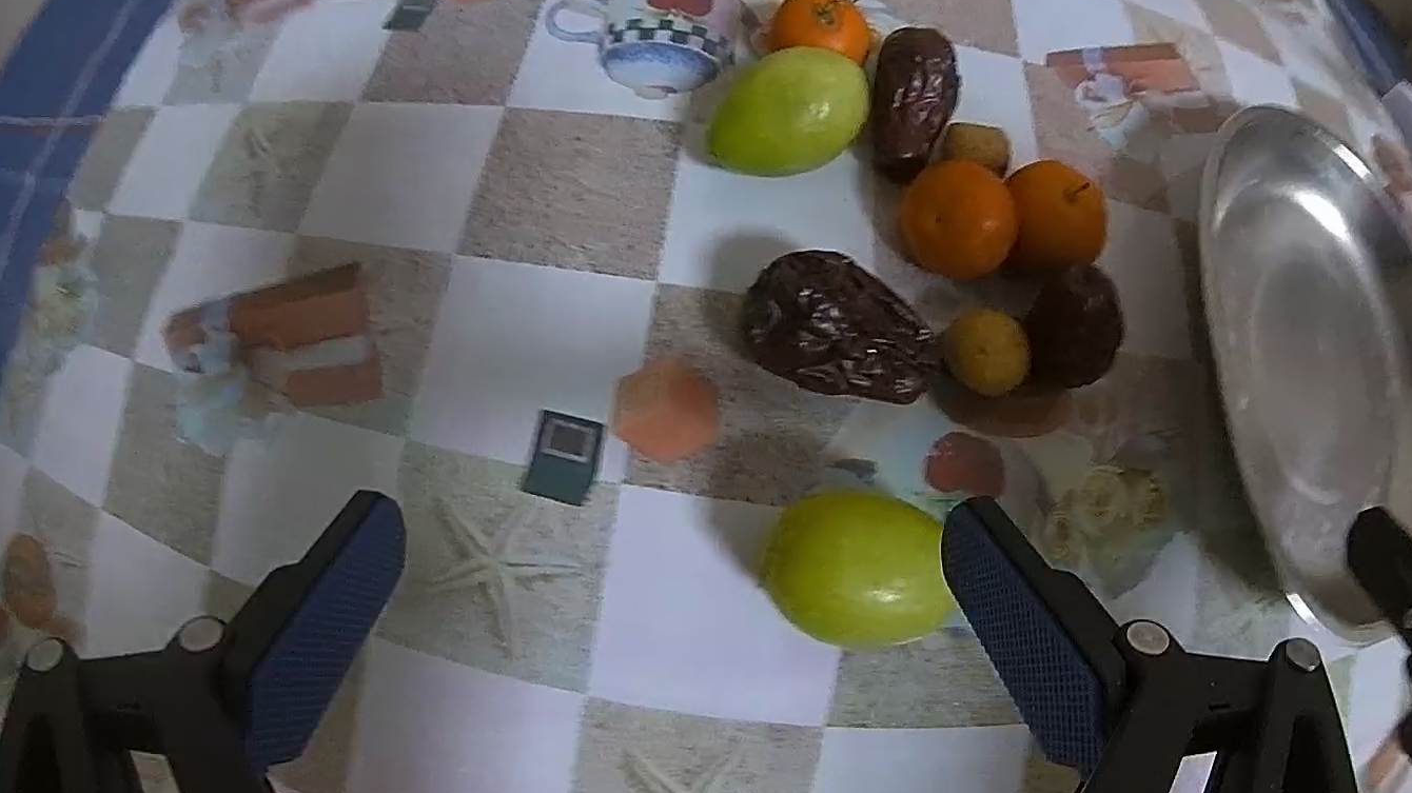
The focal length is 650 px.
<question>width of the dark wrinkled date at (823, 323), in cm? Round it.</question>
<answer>4cm</answer>
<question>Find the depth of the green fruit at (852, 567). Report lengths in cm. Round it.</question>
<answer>I'd estimate 13cm.</answer>
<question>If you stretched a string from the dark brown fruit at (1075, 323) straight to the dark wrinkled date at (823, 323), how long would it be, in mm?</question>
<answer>It comes to 74mm.</answer>
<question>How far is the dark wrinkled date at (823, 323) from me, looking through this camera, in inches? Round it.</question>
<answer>About 6in from the camera.</answer>
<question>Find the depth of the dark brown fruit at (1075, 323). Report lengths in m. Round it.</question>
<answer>0.15m or so.</answer>
